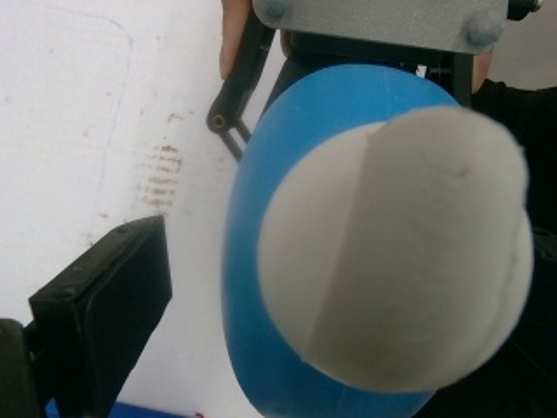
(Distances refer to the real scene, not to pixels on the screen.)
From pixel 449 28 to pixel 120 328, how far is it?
13.6cm

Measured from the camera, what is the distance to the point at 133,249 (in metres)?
0.082

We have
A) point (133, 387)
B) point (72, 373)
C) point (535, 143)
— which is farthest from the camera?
point (535, 143)

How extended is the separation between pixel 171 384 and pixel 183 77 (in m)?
0.315

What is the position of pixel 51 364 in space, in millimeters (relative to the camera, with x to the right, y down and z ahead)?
(-39, 27, 65)

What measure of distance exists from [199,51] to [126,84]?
3.27 inches

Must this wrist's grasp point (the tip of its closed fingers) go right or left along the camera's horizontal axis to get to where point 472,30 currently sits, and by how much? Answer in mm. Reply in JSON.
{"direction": "right", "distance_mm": 55}

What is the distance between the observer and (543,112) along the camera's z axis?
445 mm

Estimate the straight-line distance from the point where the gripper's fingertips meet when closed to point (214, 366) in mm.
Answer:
322

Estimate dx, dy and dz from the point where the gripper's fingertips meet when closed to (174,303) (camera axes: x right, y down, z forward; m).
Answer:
(-0.117, 0.089, 0.274)

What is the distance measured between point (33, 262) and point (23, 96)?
17.1 centimetres

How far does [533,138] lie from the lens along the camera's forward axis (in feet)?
1.405

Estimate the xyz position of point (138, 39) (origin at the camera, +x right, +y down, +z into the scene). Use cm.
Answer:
(-14.5, -17.7, 39.4)

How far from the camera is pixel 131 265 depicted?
0.081 meters

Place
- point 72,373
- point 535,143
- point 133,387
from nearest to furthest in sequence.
point 72,373 < point 133,387 < point 535,143

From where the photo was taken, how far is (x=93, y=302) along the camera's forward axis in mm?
66

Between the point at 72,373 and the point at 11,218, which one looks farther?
the point at 11,218

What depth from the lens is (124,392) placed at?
0.385 metres

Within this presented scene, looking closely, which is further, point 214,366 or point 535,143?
point 535,143

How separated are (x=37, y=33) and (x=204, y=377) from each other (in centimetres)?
39.5

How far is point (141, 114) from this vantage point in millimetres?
392

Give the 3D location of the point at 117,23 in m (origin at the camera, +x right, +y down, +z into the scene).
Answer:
(-0.168, -0.193, 0.395)

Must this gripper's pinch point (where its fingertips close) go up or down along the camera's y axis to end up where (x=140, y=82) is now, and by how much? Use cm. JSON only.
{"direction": "up", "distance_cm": 13.8}

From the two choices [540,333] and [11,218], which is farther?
[11,218]

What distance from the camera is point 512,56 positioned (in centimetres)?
116.0

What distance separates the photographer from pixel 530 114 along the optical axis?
45.2 centimetres

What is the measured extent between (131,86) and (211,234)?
6.86 inches
